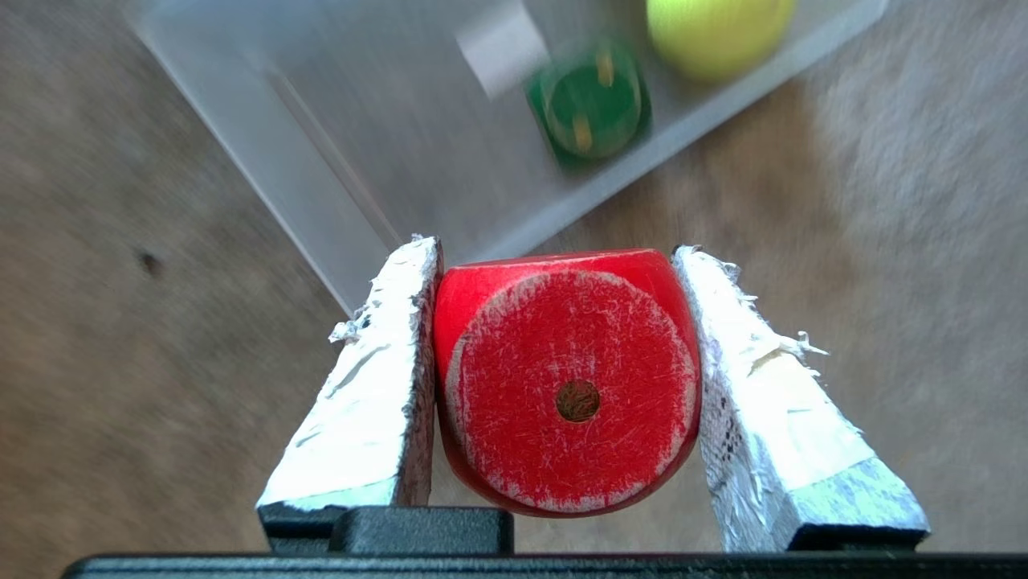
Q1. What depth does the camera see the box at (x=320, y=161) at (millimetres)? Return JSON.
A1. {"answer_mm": 310}

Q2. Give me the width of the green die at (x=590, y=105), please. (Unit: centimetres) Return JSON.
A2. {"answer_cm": 5.3}

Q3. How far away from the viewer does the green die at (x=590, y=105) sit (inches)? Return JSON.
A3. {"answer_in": 9.9}

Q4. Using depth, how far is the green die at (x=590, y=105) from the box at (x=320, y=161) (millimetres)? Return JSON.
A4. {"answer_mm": 165}

